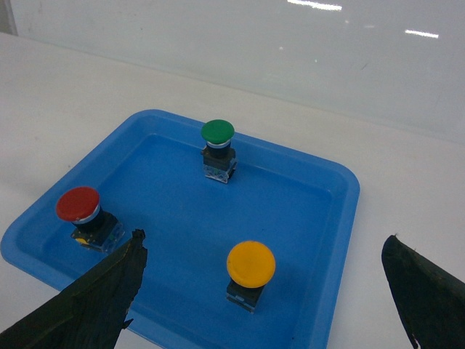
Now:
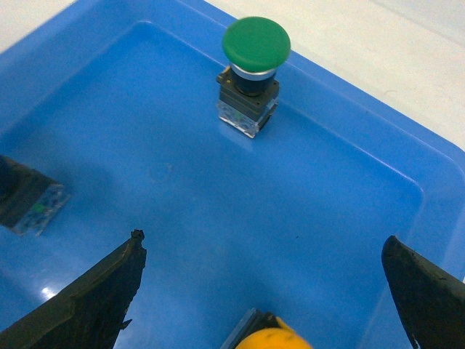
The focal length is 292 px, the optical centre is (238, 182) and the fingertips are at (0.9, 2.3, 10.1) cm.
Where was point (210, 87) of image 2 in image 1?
[197, 161]
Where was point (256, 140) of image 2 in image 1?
[229, 184]
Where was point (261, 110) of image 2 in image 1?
[227, 164]
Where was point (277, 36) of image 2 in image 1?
[226, 125]
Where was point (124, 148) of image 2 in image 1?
[153, 201]
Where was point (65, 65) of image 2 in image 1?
[111, 163]
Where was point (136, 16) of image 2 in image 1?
[147, 132]
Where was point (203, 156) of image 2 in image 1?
[200, 198]
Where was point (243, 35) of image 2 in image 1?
[210, 127]
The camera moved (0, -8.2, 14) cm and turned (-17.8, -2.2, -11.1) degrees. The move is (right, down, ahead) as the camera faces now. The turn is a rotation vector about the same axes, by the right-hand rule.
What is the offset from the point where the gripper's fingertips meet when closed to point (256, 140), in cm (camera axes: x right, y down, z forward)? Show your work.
Match in image 1: (229, 184)
Lens distortion: small
Without the rotation = (229, 184) rotated by (17.8, 2.2, 11.1) degrees = (249, 90)
Shift in y = 90 − 140 = -50 px
Pixels from centre = 90 − 182 = -92 px
Depth = (focal length × move down − pixels from centre × move ahead) / shift = (292 × (-8.2) − (-92) × 14) / (-50) = (-2394.4 − (-1288)) / (-50) = -1106.4 / (-50) = 22.1 cm
Right of the camera = (x − centre x) × depth / focal length = (256 − 238) × 22.1 / 292 = 1.4 cm
Down from the camera = (y − centre y) × depth / focal length = (140 − 182) × 22.1 / 292 = -3.2 cm
From the fingertips = (right, down, depth) − fingertips = (1.4, -3.2, 22.1) − (0.9, 2.3, 10.1) = (0.5, -5.5, 12.0) cm
Between the fingers? no
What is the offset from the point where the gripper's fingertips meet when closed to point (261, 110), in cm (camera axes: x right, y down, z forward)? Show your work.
Match in image 1: (227, 164)
Lens distortion: small
Without the rotation = (227, 164) rotated by (17.8, 2.2, 11.1) degrees = (251, 68)
Shift in y = 68 − 110 = -42 px
Pixels from centre = 68 − 182 = -114 px
Depth = (focal length × move down − pixels from centre × move ahead) / shift = (292 × (-8.2) − (-114) × 14) / (-42) = (-2394.4 − (-1596)) / (-42) = -798.4 / (-42) = 19.0 cm
Right of the camera = (x − centre x) × depth / focal length = (261 − 238) × 19.0 / 292 = 1.5 cm
Down from the camera = (y − centre y) × depth / focal length = (110 − 182) × 19.0 / 292 = -4.7 cm
From the fingertips = (right, down, depth) − fingertips = (1.5, -4.7, 19.0) − (0.9, 2.3, 10.1) = (0.6, -7.0, 8.9) cm
Between the fingers? no
